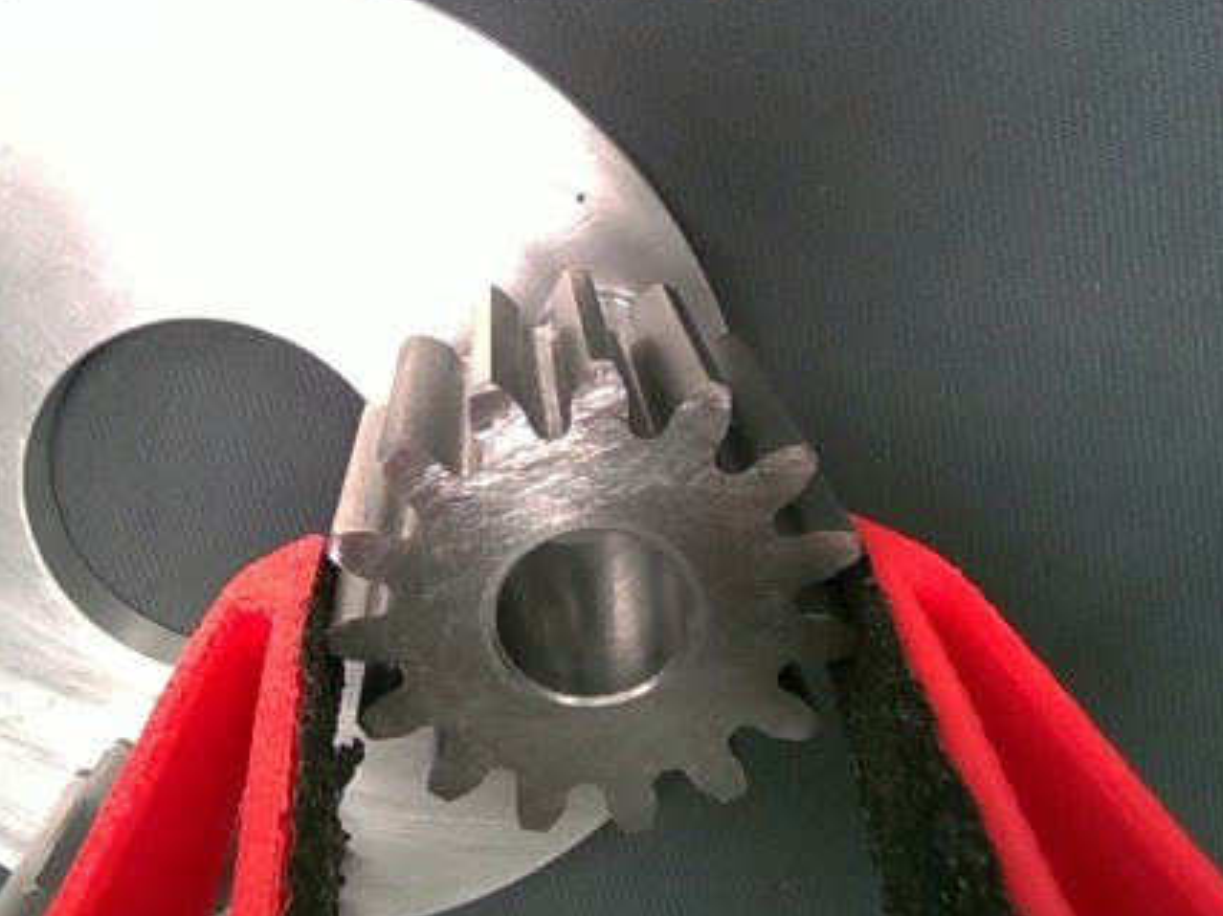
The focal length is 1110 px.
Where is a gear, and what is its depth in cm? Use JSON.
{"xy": [584, 564], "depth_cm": 9.0}
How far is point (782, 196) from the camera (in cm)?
13.3
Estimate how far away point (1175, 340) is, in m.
0.135
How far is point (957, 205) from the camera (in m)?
0.132
